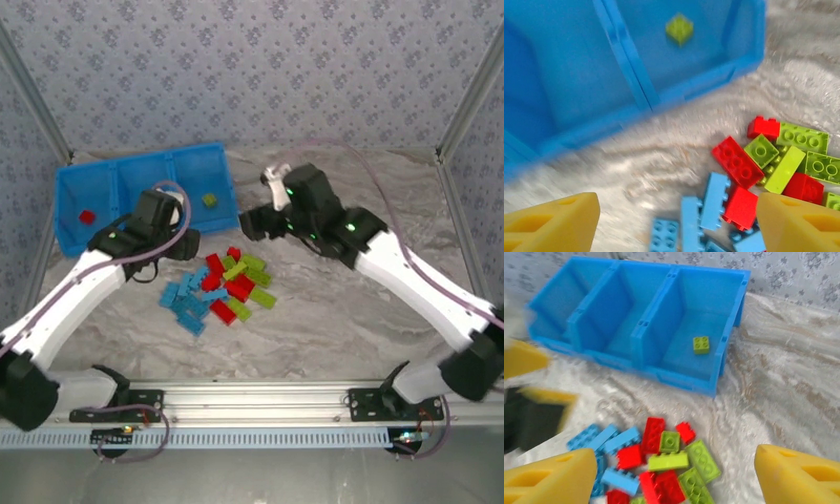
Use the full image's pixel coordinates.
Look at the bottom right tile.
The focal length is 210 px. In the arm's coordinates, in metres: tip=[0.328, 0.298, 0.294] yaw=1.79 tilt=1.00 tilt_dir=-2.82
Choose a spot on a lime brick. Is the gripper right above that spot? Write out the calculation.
Lime brick: at (701, 344)
Going straight down, the gripper lands at: (703, 488)
Offset right in the image ≈ 0.022 m
Offset up in the image ≈ 0.269 m
Image right, in the arm's axes = (cos(yaw), sin(yaw)) = (cos(1.79), sin(1.79)) = (-0.217, 0.976)
Image up, in the arm's axes = (-sin(yaw), cos(yaw)) = (-0.976, -0.217)
Move = offset right × image right + offset up × image up = 0.022 × (-0.217, 0.976) + 0.269 × (-0.976, -0.217) = (-0.267, -0.037) m
Target = tip + move = (0.328, 0.298) + (-0.267, -0.037) = (0.061, 0.261) m
Length of the move = √((-0.267)² + (-0.037)²) = 0.270 m
Lined up (within 0.02 m)? 0.270 ≥ 0.02, so no
